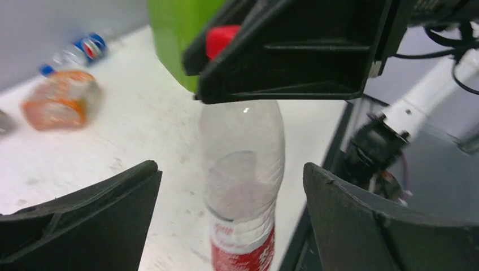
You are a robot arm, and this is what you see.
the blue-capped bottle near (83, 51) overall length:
22.4 cm
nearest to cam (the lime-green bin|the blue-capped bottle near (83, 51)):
the lime-green bin
